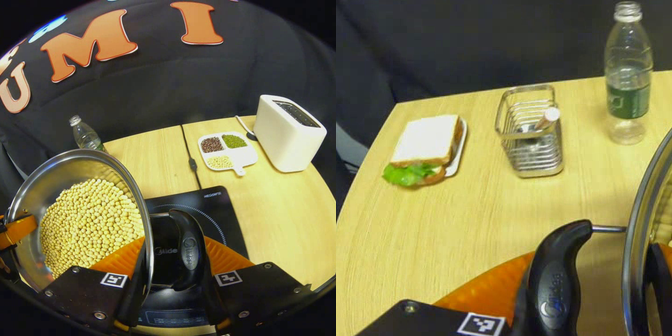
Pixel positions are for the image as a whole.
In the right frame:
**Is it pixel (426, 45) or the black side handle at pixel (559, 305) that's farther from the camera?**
pixel (426, 45)

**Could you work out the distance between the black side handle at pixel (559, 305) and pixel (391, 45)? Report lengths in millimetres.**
627 mm

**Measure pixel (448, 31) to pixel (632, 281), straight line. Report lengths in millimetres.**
571 mm

